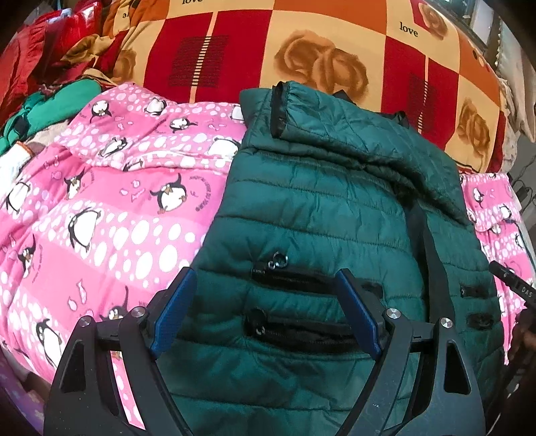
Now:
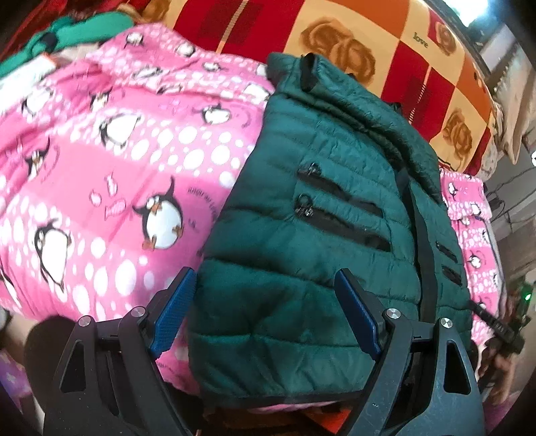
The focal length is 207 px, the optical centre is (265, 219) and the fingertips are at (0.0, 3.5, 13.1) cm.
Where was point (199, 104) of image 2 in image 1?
[158, 182]
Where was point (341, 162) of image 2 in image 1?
[324, 232]
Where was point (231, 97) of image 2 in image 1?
[192, 164]
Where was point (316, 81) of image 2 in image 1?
[286, 121]
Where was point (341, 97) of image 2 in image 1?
[321, 135]
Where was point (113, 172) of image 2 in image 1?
[81, 279]
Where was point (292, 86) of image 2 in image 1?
[259, 133]
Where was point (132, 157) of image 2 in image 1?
[94, 262]
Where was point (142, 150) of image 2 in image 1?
[102, 254]
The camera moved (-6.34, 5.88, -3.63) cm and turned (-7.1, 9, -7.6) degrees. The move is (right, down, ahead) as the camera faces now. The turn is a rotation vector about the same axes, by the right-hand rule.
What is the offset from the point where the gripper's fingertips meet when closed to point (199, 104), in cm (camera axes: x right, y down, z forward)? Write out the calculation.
Same point in image 1: (158, 182)
Lens distortion: significant, but it mostly cancels in the depth
Without the rotation = (158, 182) rotated by (7.1, -9, 7.6) degrees = (116, 131)
Parallax in x = 116 - 199 = -83 px
Pixels from centre = 116 - 265 = -149 px
Depth = (focal length × move right - pixels from centre × move ahead) / parallax = (207 × (-6.34) - (-149) × (-3.63)) / (-83) = (-1312.38 - 540.87) / (-83) = -1853.25 / (-83) = 22.3 cm
Right of the camera ≈ -8.4 cm
Down from the camera ≈ -14.6 cm
From the fingertips = (right, down, depth) - fingertips = (-8.4, -14.6, 22.3) - (0.0, 3.5, 13.1) = (-8.4, -18.1, 9.2) cm
Would closing now pinch that exact spot? no
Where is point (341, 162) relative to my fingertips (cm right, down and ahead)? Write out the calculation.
Same point in image 1: (324, 232)
Lens distortion: too large to triangulate
Estimated depth ≈ 21.4 cm
Right of the camera ≈ 8.5 cm
Down from the camera ≈ -6.4 cm
From the fingertips = (right, down, depth) - fingertips = (8.5, -6.4, 21.4) - (0.0, 3.5, 13.1) = (8.5, -9.9, 8.3) cm
Would closing now pinch that exact spot? no
